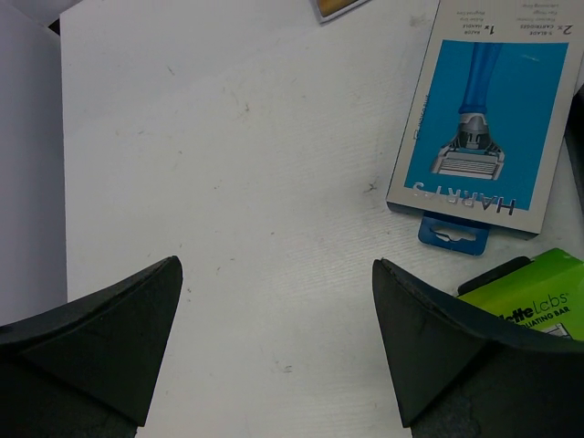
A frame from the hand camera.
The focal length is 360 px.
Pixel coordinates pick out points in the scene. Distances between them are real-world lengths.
**Question:** How much is the distance from the spot at (476, 159) to the spot at (153, 129)?
**Answer:** Somewhere around 14.4 inches.

**Question:** Who's closer to the camera, the spot at (139, 249) or the spot at (49, 418)?
**Answer:** The spot at (49, 418), it seems.

**Question:** Is the spot at (324, 20) more in the foreground than the spot at (476, 159)? Answer yes or no.
**Answer:** no

**Question:** Who is nearer to the camera, the spot at (153, 129) or the spot at (281, 354)?
**Answer:** Looks like the spot at (281, 354).

**Question:** Compute the depth of the spot at (198, 78) in camera coordinates.
**Answer:** It's about 17.1 inches away.

